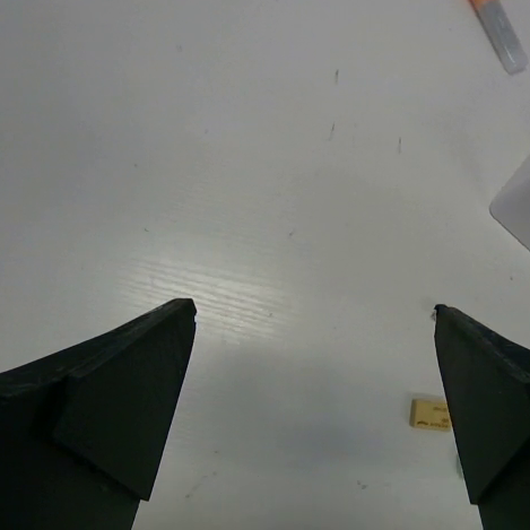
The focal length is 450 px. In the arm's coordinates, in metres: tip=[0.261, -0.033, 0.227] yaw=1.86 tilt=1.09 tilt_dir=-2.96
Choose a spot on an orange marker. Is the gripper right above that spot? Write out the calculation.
Orange marker: at (492, 15)
Going straight down, the gripper lands at: (270, 333)
Error right in the picture ≈ 0.212 m
Error up in the picture ≈ 0.323 m
Picture right, in the arm's axes = (cos(yaw), sin(yaw)) = (cos(1.86), sin(1.86)) = (-0.285, 0.958)
Picture up, in the arm's axes = (-sin(yaw), cos(yaw)) = (-0.958, -0.285)
Move = error right × picture right + error up × picture up = 0.212 × (-0.285, 0.958) + 0.323 × (-0.958, -0.285) = (-0.370, 0.111) m
Goal = tip + move = (0.261, -0.033) + (-0.370, 0.111) = (-0.109, 0.078) m
Length of the move = √((-0.370)² + 0.111²) = 0.386 m
Lined up (within 0.02 m)? 0.386 ≥ 0.02, so no
